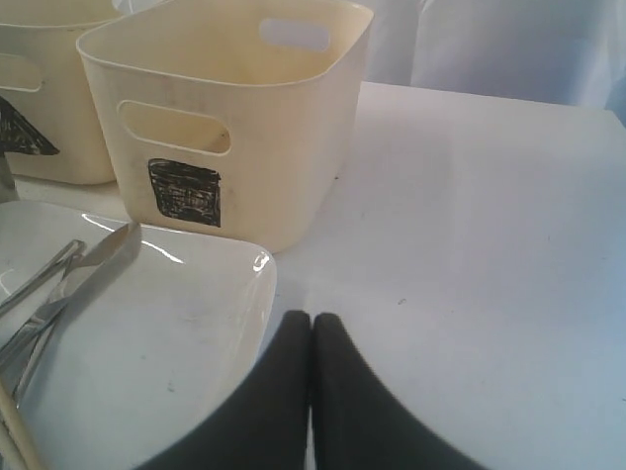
Input: Determine the additional camera distance of pixel 272,58 over pixel 185,226. Report lengths in meters. Reply in plain English.
Output: Measured from the camera, pixel 272,58 sits behind pixel 185,226 by 0.134 meters.
Input: Distance between pixel 198,56 and pixel 272,58 please
Report lengths in meters. Reply in plain English.
Output: Pixel 198,56 and pixel 272,58 are 0.085 meters apart.
Input: Which of pixel 575,358 and pixel 198,56 is at the greater distance from the camera? Reply in plain English.
Output: Depth comparison of pixel 575,358 and pixel 198,56: the farther is pixel 198,56.
Input: Pixel 515,397 is how far from the camera? Report lengths in meters. Reply in plain English.
Output: The estimated depth of pixel 515,397 from the camera is 0.300 meters.
Input: Compute the depth of pixel 543,436 in camera coordinates. Report lengths in meters. Reply in plain English.
Output: The distance from the camera to pixel 543,436 is 0.280 meters.
Input: Looking at this photo, what's the depth of pixel 195,317? Report lengths in meters. Reply in plain English.
Output: From where the picture was taken, pixel 195,317 is about 0.332 meters away.
Input: What is the true 3D distance from pixel 185,226 to pixel 543,436? Report lengths in meters. Reply in plain English.
Output: In the real scene, pixel 185,226 and pixel 543,436 are separated by 0.275 meters, point to point.
